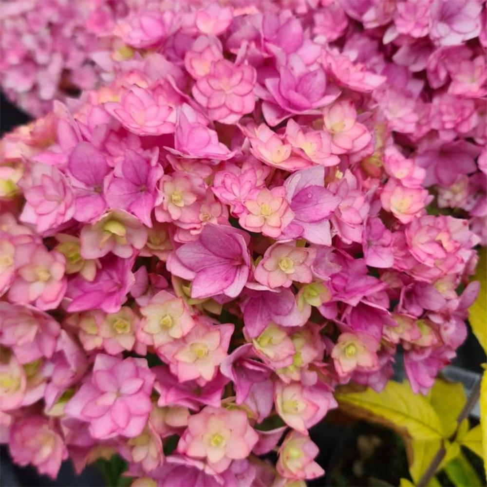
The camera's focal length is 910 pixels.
Give me the width of the pale pink floret located at (x=114, y=397), please. Answer in cm. Digits only.
Answer: 3.6
For the pale pink floret located at (x=114, y=397) and the green leaf located at (x=394, y=409), which is farther from the camera?
Answer: green leaf
